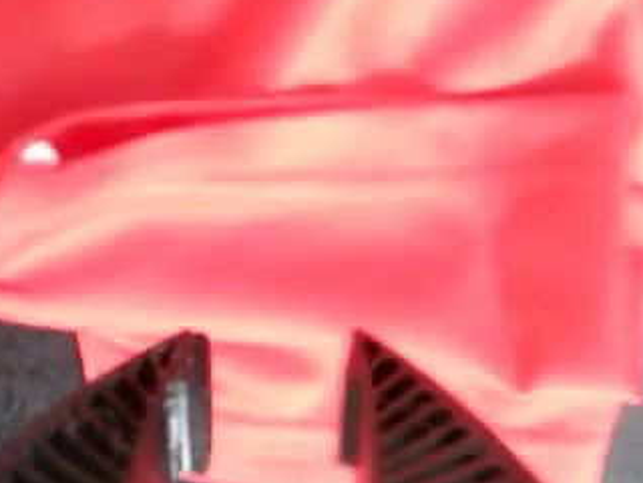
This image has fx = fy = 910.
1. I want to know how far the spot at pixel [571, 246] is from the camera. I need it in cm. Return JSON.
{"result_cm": 19.0}
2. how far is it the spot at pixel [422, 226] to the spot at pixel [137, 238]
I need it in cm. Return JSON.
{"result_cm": 5.8}
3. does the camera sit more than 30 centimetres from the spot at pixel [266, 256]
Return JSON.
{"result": false}
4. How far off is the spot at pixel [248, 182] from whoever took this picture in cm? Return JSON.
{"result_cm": 17.9}
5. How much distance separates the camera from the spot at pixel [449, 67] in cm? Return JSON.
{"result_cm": 17.8}
